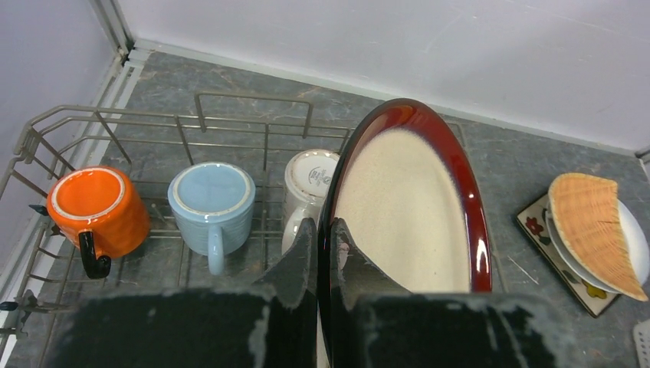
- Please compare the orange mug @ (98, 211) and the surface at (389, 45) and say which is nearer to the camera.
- the orange mug @ (98, 211)
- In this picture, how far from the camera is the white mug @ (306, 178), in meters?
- 0.400 meters
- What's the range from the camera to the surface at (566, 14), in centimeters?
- 52.1 centimeters
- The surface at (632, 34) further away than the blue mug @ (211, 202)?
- yes
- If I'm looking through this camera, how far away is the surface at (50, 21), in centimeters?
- 46.6 centimeters
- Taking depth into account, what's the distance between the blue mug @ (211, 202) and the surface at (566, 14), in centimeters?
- 60.6 centimeters
